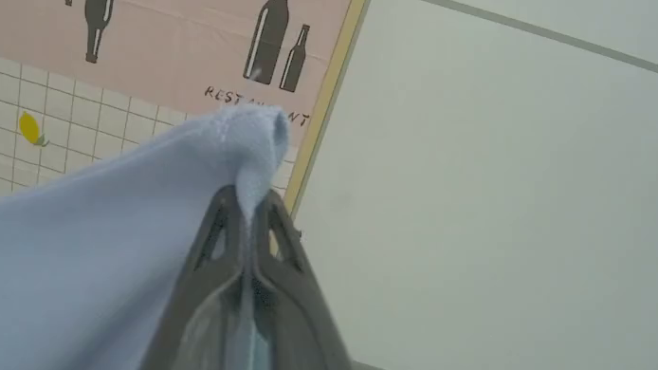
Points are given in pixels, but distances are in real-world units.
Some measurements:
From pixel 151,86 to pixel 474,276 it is 758 millimetres.
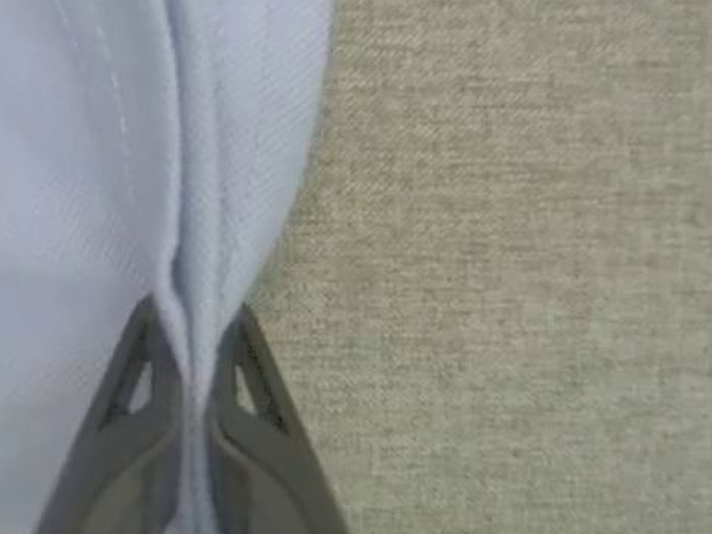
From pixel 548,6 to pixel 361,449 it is 73 millimetres.
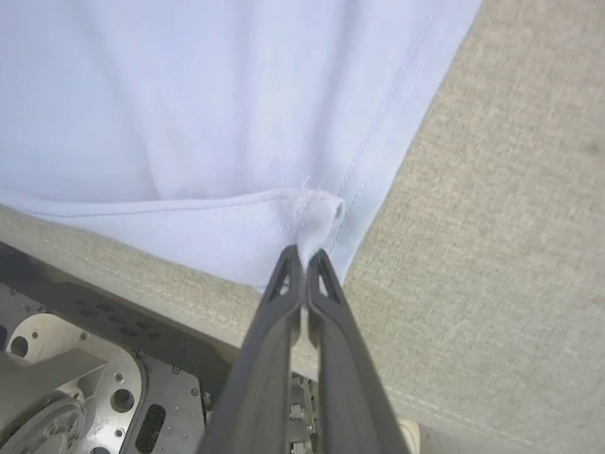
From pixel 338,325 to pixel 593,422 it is 148 millimetres.
